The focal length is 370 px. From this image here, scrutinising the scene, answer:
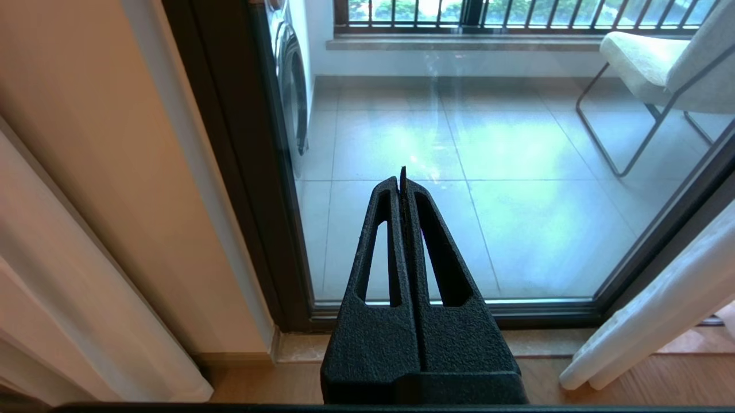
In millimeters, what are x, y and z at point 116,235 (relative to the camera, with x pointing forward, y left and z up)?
(596, 398, -37)

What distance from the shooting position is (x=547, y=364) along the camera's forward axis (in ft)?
3.442

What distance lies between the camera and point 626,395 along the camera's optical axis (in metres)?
1.028

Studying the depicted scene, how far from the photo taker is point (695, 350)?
1.123m

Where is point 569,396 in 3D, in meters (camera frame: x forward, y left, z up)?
(0.996, -0.549, -0.496)

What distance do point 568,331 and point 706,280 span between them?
545mm

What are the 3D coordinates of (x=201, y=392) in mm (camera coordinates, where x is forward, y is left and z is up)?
(836, 368, -405)

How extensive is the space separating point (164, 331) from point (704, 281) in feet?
3.134

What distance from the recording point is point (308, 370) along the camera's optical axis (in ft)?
3.394

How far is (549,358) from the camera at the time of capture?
1043 mm

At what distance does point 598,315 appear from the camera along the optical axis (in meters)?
1.091

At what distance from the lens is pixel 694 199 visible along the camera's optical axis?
73.7 centimetres

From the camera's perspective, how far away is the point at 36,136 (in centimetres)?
46.0

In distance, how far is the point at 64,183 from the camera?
0.514 metres

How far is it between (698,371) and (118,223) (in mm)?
1519

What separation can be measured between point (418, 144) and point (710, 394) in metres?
1.131
